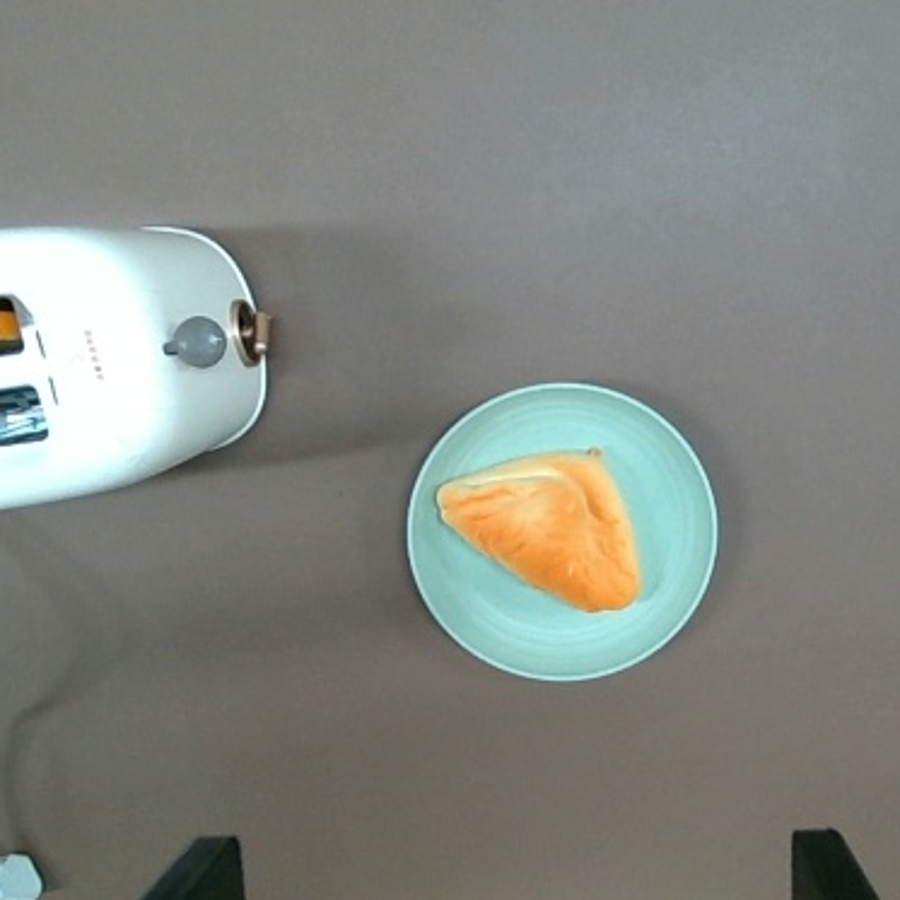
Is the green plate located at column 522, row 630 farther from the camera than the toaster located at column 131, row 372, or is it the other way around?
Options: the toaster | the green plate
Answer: the green plate
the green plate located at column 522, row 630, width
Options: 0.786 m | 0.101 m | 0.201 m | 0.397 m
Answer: 0.201 m
